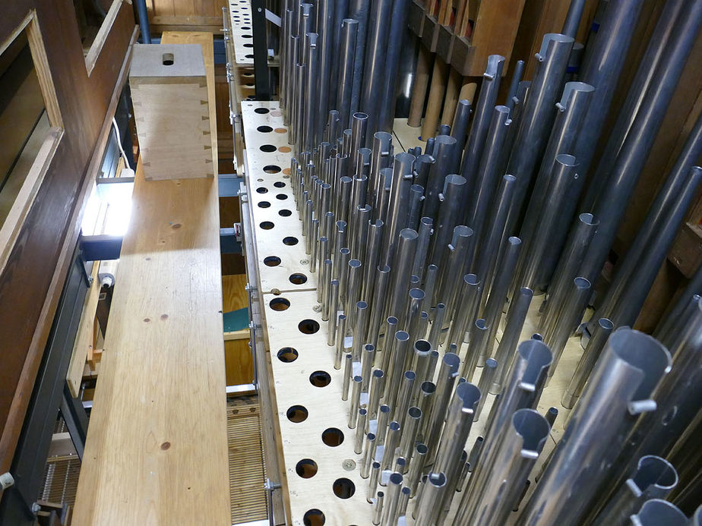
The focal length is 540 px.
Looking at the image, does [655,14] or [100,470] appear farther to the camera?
[100,470]

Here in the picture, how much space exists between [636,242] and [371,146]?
0.88 meters

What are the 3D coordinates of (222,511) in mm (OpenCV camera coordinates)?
(-344, 665, 1430)

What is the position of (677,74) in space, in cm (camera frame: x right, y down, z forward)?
(54, -31, 88)

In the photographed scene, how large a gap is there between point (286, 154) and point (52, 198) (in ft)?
2.81

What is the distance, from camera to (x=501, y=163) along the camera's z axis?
1.15 m

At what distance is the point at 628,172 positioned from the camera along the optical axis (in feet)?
3.25

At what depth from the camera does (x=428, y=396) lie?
3.00 feet

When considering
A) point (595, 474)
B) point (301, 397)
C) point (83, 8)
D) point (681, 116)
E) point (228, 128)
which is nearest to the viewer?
point (595, 474)

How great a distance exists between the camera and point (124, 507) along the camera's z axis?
1409mm

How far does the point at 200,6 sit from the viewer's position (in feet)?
14.1

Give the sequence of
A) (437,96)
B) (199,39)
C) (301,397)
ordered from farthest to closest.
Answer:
(199,39)
(437,96)
(301,397)

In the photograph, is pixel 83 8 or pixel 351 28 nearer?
pixel 351 28

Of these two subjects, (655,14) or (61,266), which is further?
(61,266)

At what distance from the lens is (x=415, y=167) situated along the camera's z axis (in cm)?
116

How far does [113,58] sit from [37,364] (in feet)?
7.07

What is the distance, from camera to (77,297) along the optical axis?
6.88 feet

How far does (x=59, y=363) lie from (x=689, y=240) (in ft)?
6.07

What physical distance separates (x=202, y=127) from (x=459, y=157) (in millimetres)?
1449

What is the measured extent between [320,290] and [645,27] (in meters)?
0.96

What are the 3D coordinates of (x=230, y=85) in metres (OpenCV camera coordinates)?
(-0.64, -0.94, 2.83)

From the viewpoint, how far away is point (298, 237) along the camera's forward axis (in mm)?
1730

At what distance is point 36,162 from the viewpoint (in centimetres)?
180
